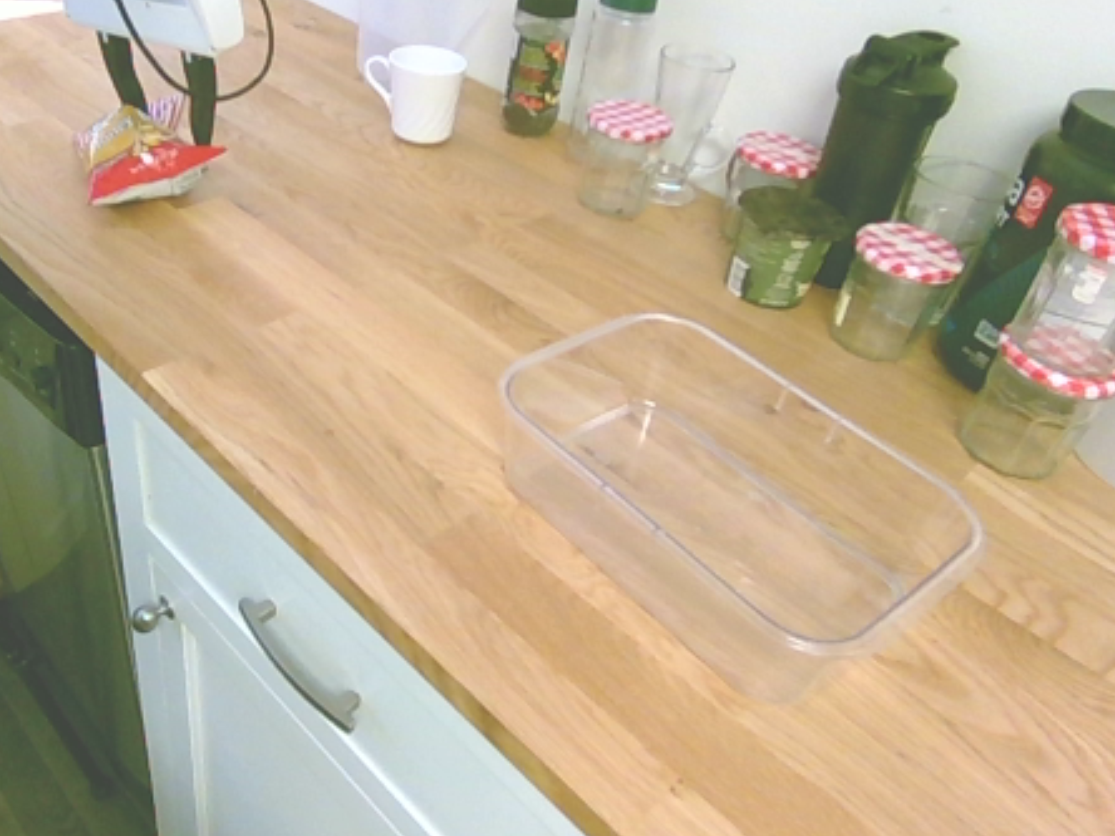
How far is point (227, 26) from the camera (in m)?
0.817
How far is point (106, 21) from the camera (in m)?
0.879
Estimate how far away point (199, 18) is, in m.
0.807
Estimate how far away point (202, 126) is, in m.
0.898
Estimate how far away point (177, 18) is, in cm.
82.5
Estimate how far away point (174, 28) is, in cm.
83.3
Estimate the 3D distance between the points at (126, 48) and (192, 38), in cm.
11.7
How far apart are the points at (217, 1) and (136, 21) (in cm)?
9.9
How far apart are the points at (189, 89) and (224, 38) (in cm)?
7.5
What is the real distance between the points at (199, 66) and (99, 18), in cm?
11.3
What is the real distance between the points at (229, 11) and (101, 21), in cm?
14.8
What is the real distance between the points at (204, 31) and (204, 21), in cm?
1.1
